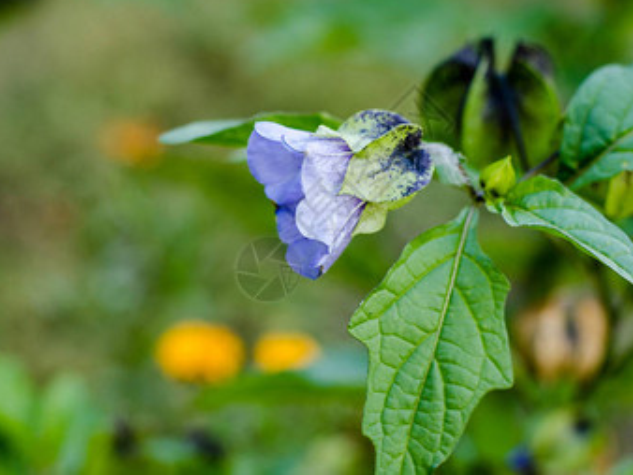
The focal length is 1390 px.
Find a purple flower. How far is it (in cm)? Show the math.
Location: (326, 178)
Endpoints: (276, 214), (418, 135)
Size in pixels = √((418 - 276)² + (214 - 135)²) = 162 px
Real size ≈ 3.2 cm
Distance = focal length · real size / size in pixels = 1390 · 3.2 / 162 = 27.5 cm
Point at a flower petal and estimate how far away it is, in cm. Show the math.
Location: (324, 191)
Endpoints: (324, 242), (328, 139)
Size in pixels = √((328 - 324)² + (242 - 139)²) = 103 px
Real size ≈ 2.0 cm
Distance = focal length · real size / size in pixels = 1390 · 2.0 / 103 = 27.0 cm
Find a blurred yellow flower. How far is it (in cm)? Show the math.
Location: (199, 352)
Endpoints: (156, 350), (244, 354)
Size in pixels = √((244 - 156)² + (354 - 350)²) = 88 px
Real size ≈ 3.6 cm
Distance = focal length · real size / size in pixels = 1390 · 3.6 / 88 = 56.9 cm
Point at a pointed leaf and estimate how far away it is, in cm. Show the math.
Location: (242, 128)
Endpoints: (160, 139), (336, 118)
Size in pixels = √((336 - 160)² + (139 - 118)²) = 177 px
Real size ≈ 3.8 cm
Distance = focal length · real size / size in pixels = 1390 · 3.8 / 177 = 29.8 cm
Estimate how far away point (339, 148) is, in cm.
27.4
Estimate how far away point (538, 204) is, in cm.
27.8
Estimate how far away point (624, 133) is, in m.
0.302
